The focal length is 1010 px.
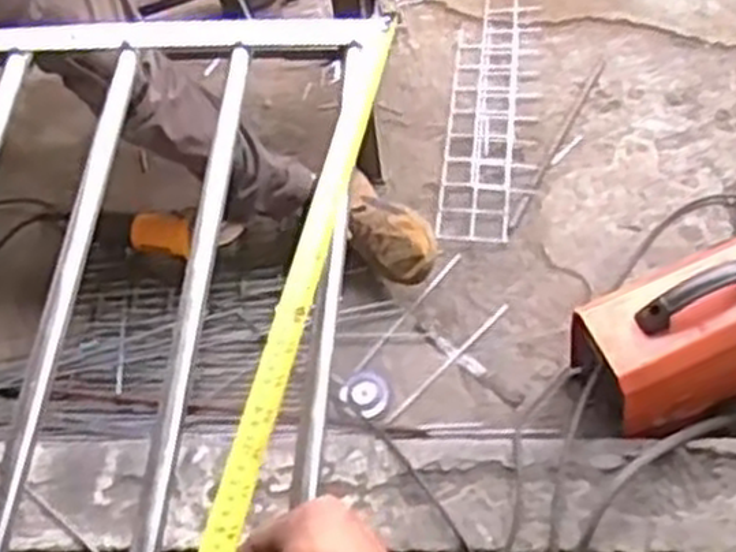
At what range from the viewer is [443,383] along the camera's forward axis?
1.440 m

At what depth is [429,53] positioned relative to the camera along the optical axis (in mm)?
1784

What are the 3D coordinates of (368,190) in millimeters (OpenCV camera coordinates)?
(3, -135, 1570)

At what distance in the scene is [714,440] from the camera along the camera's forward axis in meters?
1.242

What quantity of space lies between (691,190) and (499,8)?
524 mm

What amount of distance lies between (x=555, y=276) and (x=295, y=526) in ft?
3.321

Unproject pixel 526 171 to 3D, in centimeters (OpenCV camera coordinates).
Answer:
(26.4, -17.4, 163.9)

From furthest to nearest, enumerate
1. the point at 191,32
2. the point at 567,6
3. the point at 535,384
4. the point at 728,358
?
1. the point at 567,6
2. the point at 535,384
3. the point at 728,358
4. the point at 191,32

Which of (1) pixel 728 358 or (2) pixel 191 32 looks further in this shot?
(1) pixel 728 358

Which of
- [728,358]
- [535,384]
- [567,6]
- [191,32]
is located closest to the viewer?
[191,32]

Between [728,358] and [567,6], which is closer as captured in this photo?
[728,358]

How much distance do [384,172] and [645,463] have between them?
2.111 ft

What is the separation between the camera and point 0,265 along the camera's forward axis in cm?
163.8

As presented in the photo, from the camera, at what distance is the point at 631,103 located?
1.685m

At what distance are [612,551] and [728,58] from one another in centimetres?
96.4

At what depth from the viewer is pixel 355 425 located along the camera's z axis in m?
1.329

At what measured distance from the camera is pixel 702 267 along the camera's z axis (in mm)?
1282

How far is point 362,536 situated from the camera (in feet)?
1.844

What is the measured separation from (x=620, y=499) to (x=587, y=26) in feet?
2.994

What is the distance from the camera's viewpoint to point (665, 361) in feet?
3.952

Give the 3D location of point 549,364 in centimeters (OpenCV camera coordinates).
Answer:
(26.4, 12.5, 144.4)

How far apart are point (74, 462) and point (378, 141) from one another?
2.176 ft
